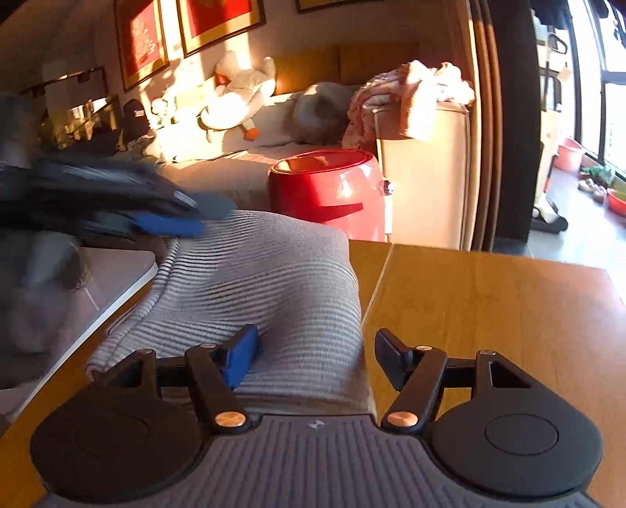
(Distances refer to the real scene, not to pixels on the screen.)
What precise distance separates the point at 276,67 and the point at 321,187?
1279mm

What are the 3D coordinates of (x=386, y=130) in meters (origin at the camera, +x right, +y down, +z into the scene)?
(0.178, -0.342, 0.664)

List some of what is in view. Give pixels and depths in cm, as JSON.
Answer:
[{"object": "glossy red bin", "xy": [329, 192], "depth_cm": 51.4}, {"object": "white goose plush", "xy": [238, 97], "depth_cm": 135.2}, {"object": "bed", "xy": [220, 167], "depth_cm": 114.2}, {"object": "striped knit garment", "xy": [258, 290], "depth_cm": 17.4}, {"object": "wooden table", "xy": [488, 313], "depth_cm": 20.7}]

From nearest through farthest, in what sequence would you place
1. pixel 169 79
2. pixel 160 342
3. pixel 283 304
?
1. pixel 160 342
2. pixel 283 304
3. pixel 169 79

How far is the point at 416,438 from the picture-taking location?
50 mm

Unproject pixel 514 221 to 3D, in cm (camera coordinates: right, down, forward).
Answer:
(90.3, -20.2, 109.3)

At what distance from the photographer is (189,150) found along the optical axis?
5.375ft

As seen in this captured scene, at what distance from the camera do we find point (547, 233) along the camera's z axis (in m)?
1.203

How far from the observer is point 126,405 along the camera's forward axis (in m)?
0.053

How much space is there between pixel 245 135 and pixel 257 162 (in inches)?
19.65

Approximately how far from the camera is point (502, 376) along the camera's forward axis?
2.83 inches

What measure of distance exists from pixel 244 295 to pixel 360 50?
1.510m

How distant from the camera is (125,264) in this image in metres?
0.647

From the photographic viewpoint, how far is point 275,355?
13.0 cm

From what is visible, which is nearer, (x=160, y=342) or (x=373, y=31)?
(x=160, y=342)

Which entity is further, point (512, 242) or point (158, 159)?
point (158, 159)

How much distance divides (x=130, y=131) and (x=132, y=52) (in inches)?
30.22

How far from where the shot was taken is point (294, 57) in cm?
127.5
